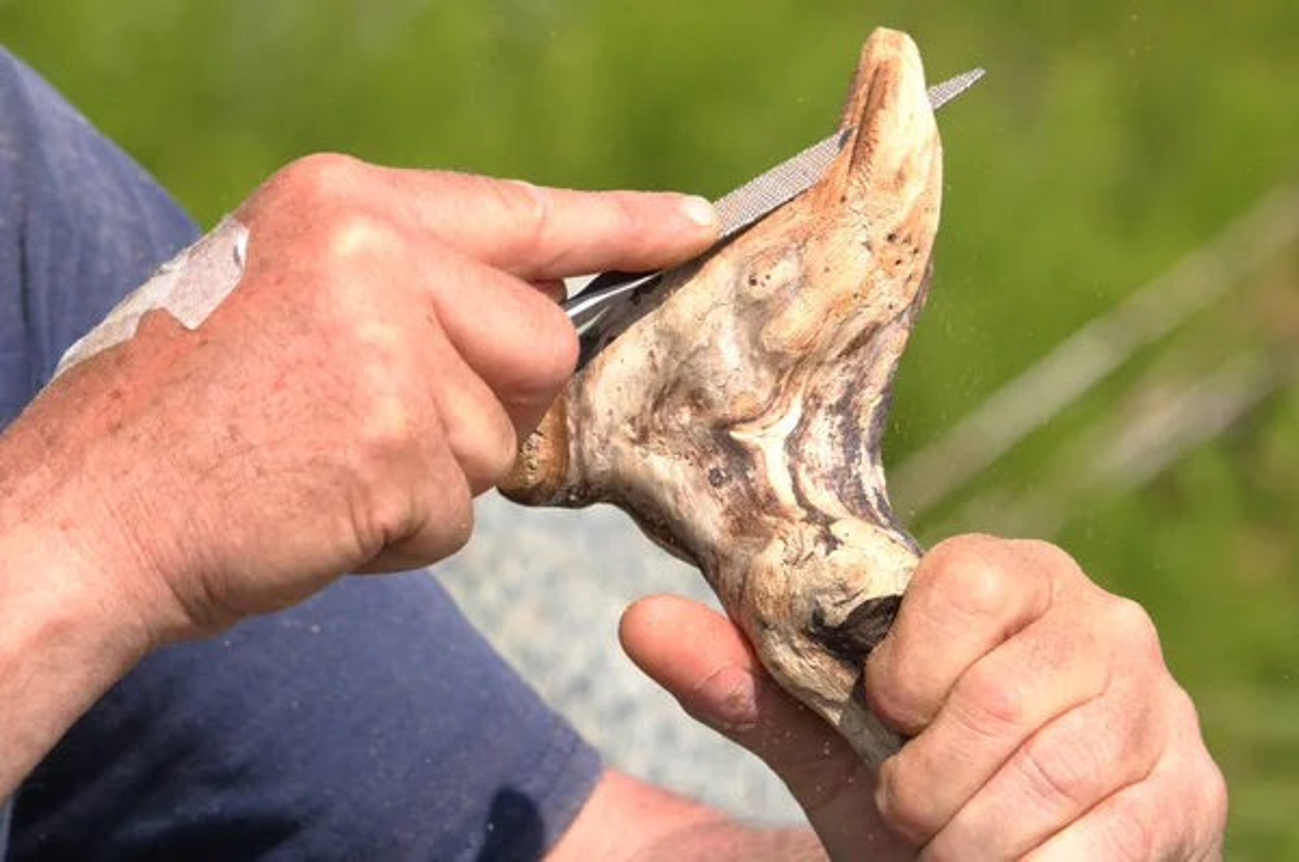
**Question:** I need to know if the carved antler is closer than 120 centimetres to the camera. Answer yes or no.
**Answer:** Yes.

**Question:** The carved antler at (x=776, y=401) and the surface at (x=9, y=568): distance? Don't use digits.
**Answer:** Twenty centimetres.

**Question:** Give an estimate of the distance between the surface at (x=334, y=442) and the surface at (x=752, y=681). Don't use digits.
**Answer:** Fourteen centimetres.

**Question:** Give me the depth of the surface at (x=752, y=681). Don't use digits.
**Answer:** Seventy-three centimetres.

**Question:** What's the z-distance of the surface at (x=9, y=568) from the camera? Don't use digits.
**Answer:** Sixty-five centimetres.

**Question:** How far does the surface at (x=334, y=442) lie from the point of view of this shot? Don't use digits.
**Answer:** Sixty-four centimetres.

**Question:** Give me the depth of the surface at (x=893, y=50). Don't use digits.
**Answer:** Seventy centimetres.

